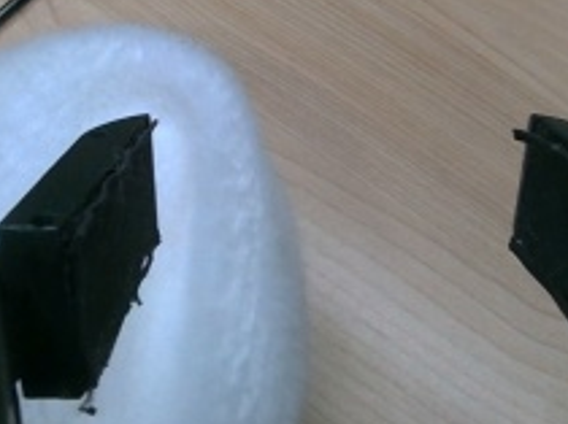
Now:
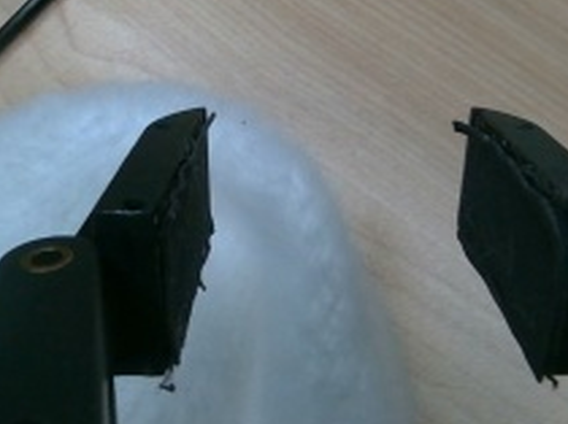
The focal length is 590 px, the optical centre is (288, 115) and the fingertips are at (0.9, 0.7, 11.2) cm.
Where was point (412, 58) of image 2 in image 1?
[307, 30]
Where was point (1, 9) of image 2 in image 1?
out of view
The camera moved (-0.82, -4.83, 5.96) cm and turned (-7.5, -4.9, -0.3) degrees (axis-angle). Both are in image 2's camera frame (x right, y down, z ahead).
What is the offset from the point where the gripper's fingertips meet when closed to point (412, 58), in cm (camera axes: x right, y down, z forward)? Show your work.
Same point in image 1: (307, 30)
Lens distortion: small
Corrected for the turn = (307, 30) rotated by (7.5, 4.9, 0.3) degrees = (360, -51)
Disparity in y = -51 - 58 = -109 px
Pixels from centre = -51 - 115 = -166 px
Depth = (focal length * move down - pixels from centre * move ahead) / disparity = (590 * (-4.83) - (-166) * 5.96) / (-109) = (-2849.7 - (-989.36)) / (-109) = -1860.34 / (-109) = 17.1 cm
Right of the camera = (x - centre x) * depth / focal length = (412 - 288) * 17.1 / 590 = 3.6 cm
Down from the camera = (y - centre y) * depth / focal length = (58 - 115) * 17.1 / 590 = -1.7 cm
Offset = (right, down, depth) - fingertips = (3.6, -1.7, 17.1) - (0.9, 0.7, 11.2) = (2.7, -2.4, 5.9) cm
Is that point where the fingertips would close? no
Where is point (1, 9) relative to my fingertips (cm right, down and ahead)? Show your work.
Same point in image 1: out of view, so can't triangulate
Depth by eye ≈ 18.0 cm
Right of the camera = (x - centre x) * depth / focal length = (1 - 288) * 18.0 / 590 = -8.8 cm
Down from the camera = (y - centre y) * depth / focal length = (9 - 115) * 18.0 / 590 = -3.2 cm
Offset = (right, down, depth) - fingertips = (-8.8, -3.2, 18.0) - (0.9, 0.7, 11.2) = (-9.7, -3.9, 6.8) cm
Is that point where the fingertips would close? no
